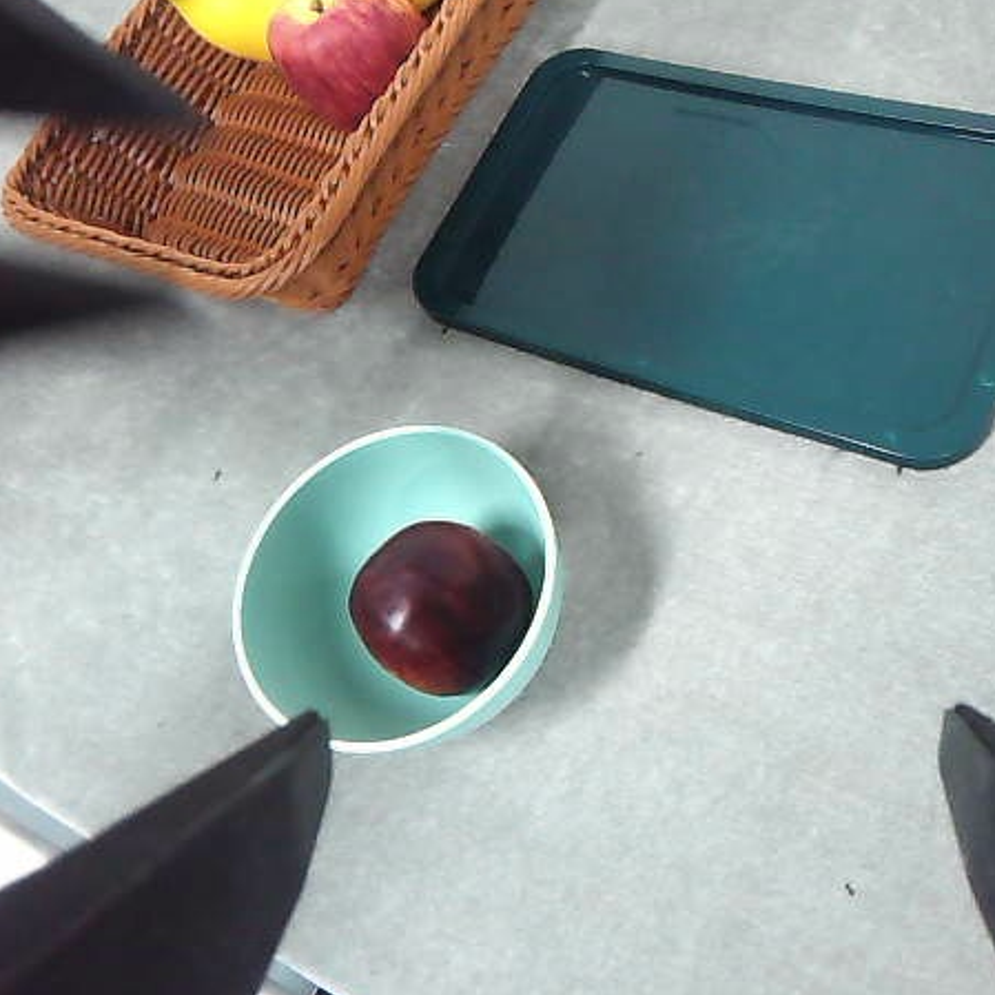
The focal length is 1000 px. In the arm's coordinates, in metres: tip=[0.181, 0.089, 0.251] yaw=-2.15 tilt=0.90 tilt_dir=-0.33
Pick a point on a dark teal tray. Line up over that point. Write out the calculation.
Dark teal tray: at (763, 247)
Going straight down, the gripper lands at: (842, 927)
Gap right in the picture ≈ -0.009 m
Gap up in the picture ≈ 0.269 m
Picture right, in the arm's axes = (cos(yaw), sin(yaw)) = (cos(-2.15), sin(-2.15)) = (-0.547, -0.837)
Picture up, in the arm's axes = (-sin(yaw), cos(yaw)) = (0.837, -0.547)
Move = gap right × picture right + gap up × picture up = -0.009 × (-0.547, -0.837) + 0.269 × (0.837, -0.547) = (0.230, -0.140) m
New position = tip + move = (0.181, 0.089) + (0.230, -0.140) = (0.411, -0.051) m
Distance to move = √(0.230² + (-0.140)²) = 0.269 m
Lined up before moving (within 0.02 m)? 0.269 ≥ 0.02, so no
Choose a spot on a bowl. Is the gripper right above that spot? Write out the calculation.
Bowl: at (298, 572)
Going straight down, the gripper lands at: (842, 927)
Gap right in the picture ≈ -0.188 m
Gap up in the picture ≈ 0.121 m
Picture right, in the arm's axes = (cos(yaw), sin(yaw)) = (cos(-2.15), sin(-2.15)) = (-0.547, -0.837)
Picture up, in the arm's axes = (-sin(yaw), cos(yaw)) = (0.837, -0.547)
Move = gap right × picture right + gap up × picture up = -0.188 × (-0.547, -0.837) + 0.121 × (0.837, -0.547) = (0.204, 0.091) m
New position = tip + move = (0.181, 0.089) + (0.204, 0.091) = (0.385, 0.180) m
Distance to move = √(0.204² + 0.091²) = 0.223 m
Lined up (within 0.02 m)? 0.223 ≥ 0.02, so no
